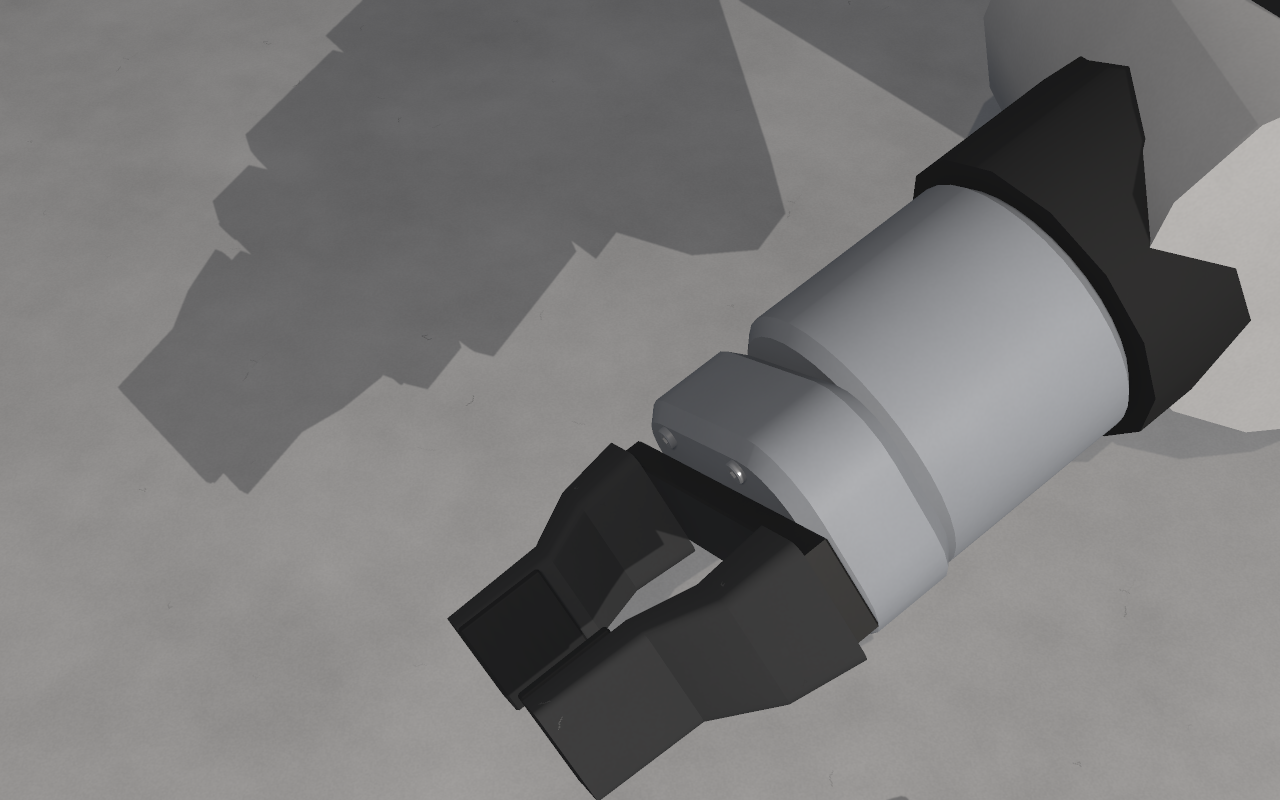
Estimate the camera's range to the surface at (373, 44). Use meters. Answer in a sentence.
The estimated depth of the surface at (373, 44) from the camera is 0.694 metres.
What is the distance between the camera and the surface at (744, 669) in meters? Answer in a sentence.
The distance from the camera to the surface at (744, 669) is 0.299 metres.
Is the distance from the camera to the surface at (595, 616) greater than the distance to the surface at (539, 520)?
No.
